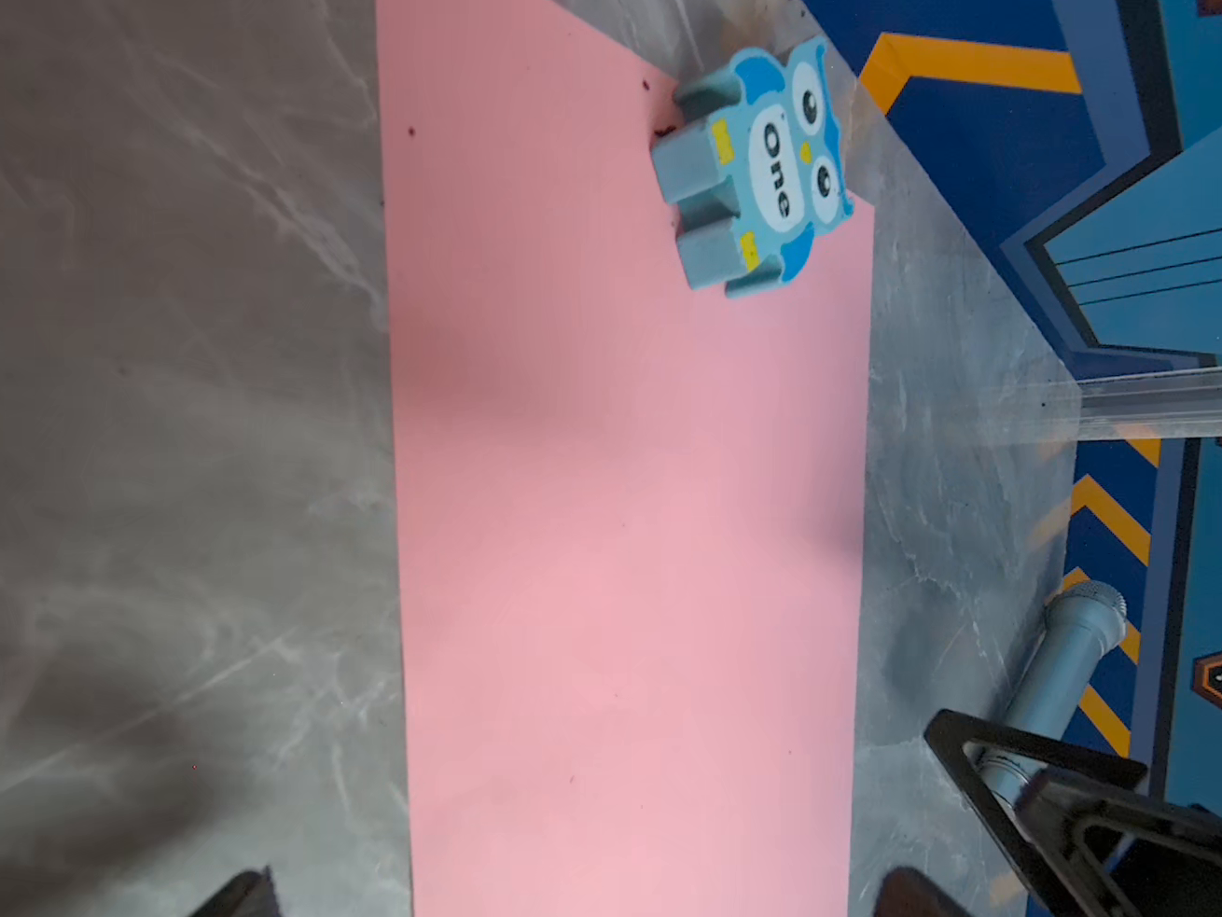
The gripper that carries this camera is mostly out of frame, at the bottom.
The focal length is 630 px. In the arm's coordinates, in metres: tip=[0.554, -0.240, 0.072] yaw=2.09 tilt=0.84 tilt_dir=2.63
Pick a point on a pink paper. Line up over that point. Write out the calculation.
Pink paper: at (627, 581)
Where the gripper would land: (420, 795)
Error right in the image ≈ 0.061 m
Error up in the image ≈ 0.036 m
Image right, in the arm's axes = (cos(yaw), sin(yaw)) = (cos(2.09), sin(2.09)) = (-0.496, 0.868)
Image up, in the arm's axes = (-sin(yaw), cos(yaw)) = (-0.868, -0.496)
Move = error right × image right + error up × image up = 0.061 × (-0.496, 0.868) + 0.036 × (-0.868, -0.496) = (-0.062, 0.035) m
New position = tip + move = (0.554, -0.240) + (-0.062, 0.035) = (0.492, -0.205) m
Distance to move = √((-0.062)² + 0.035²) = 0.071 m
Lined up already (within 0.02 m)? 0.071 ≥ 0.02, so no
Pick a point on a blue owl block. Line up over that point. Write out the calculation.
Blue owl block: at (757, 164)
Where the gripper would land: (420, 795)
Error right in the image ≈ 0.088 m
Error up in the image ≈ 0.138 m
Image right, in the arm's axes = (cos(yaw), sin(yaw)) = (cos(2.09), sin(2.09)) = (-0.496, 0.868)
Image up, in the arm's axes = (-sin(yaw), cos(yaw)) = (-0.868, -0.496)
Move = error right × image right + error up × image up = 0.088 × (-0.496, 0.868) + 0.138 × (-0.868, -0.496) = (-0.163, 0.008) m
New position = tip + move = (0.554, -0.240) + (-0.163, 0.008) = (0.391, -0.232) m
Distance to move = √((-0.163)² + 0.008²) = 0.163 m
Lined up already (within 0.02 m)? 0.163 ≥ 0.02, so no
